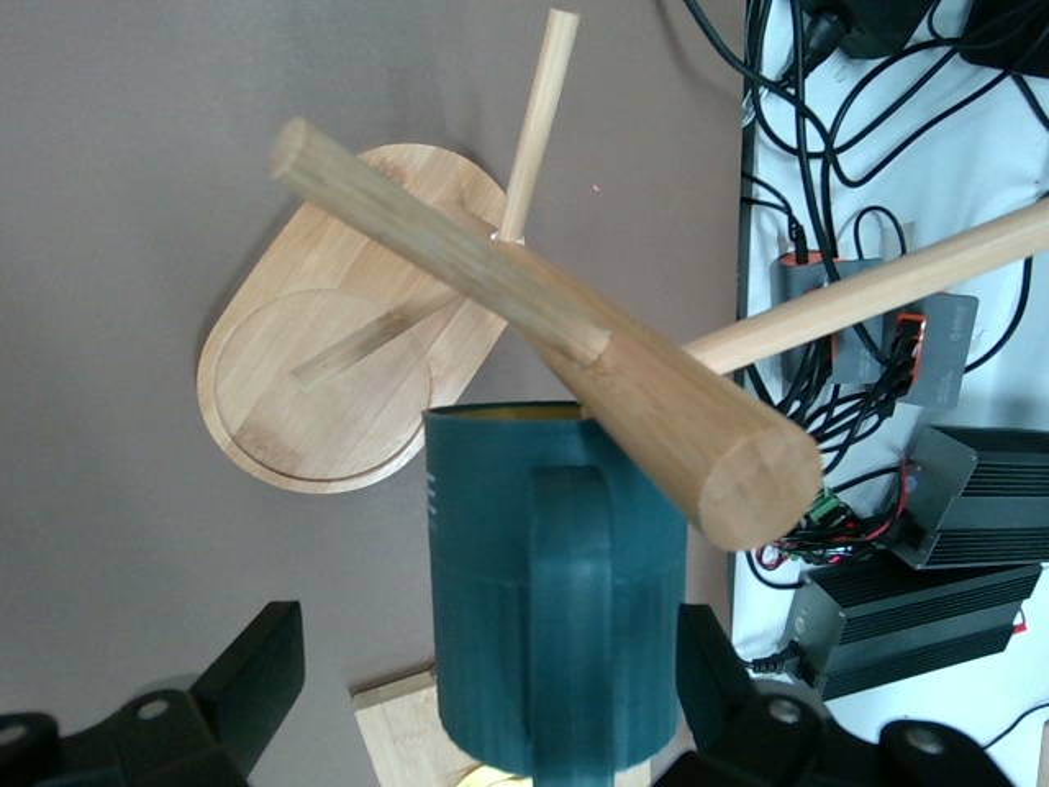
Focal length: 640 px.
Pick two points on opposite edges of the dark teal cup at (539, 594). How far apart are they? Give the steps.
Actual span ≈ 6.7 cm
Edges: (433, 599), (682, 589)
Span in pixels = √((682 − 433)² + (599 − 589)²) = 249 px
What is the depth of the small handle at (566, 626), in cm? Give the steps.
Actual span ≈ 1.8 cm
Edges: (529, 626), (609, 626)
Span in pixels = 609 − 529 = 80 px
Distance = focal length × actual span ÷ span in pixels = 640 × 1.8 ÷ 80 = 14.4 cm
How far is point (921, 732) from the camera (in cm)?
9.7
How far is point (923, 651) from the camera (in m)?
0.62
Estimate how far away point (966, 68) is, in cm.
43.1
